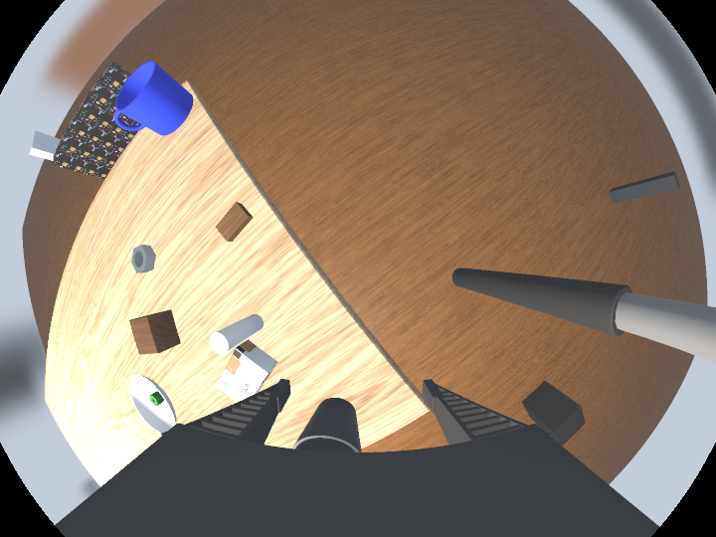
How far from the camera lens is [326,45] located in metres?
1.076

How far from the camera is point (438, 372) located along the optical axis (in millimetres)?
1123

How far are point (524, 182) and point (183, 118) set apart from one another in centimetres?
143.5

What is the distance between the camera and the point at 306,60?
1.085 metres

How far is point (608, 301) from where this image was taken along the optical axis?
0.255 meters

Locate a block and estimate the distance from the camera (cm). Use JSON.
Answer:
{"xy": [234, 222], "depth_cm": 26.2}

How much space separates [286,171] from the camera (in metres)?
1.115

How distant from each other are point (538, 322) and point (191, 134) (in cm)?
157.3

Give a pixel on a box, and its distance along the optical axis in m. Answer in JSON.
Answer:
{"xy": [246, 371], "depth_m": 0.249}

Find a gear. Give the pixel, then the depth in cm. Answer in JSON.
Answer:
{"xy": [156, 398], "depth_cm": 27.5}

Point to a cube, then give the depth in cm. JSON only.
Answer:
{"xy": [155, 332], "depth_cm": 24.3}

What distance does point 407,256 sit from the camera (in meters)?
1.108

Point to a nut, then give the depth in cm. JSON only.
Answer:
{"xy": [147, 259], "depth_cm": 26.8}

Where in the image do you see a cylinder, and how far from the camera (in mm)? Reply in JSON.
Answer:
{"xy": [236, 333], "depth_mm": 216}

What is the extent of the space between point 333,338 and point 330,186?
37.72 inches

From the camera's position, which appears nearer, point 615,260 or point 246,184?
point 246,184

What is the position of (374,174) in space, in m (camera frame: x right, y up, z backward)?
(0.077, 0.440, -1.100)

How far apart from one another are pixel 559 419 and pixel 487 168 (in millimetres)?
1359

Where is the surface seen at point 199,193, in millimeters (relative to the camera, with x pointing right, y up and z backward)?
(-216, 102, -279)

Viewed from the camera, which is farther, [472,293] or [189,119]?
[472,293]

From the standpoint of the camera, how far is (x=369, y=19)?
105.5cm

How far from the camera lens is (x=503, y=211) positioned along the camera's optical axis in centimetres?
108.0

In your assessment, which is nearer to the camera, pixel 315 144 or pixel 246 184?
pixel 246 184
